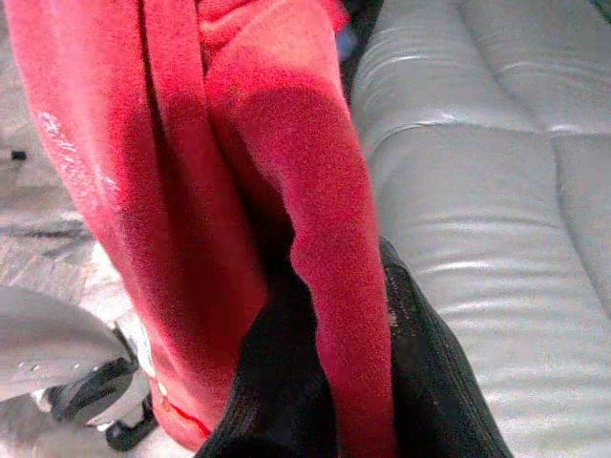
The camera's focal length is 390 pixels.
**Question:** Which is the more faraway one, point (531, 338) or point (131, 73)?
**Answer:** Point (531, 338).

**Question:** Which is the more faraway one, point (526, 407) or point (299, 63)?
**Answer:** Point (526, 407).

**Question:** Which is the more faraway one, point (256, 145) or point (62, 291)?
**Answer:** Point (62, 291).

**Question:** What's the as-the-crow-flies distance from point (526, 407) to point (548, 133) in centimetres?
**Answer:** 38.7 centimeters.

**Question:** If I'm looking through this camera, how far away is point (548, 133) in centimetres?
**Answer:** 54.0 centimeters.

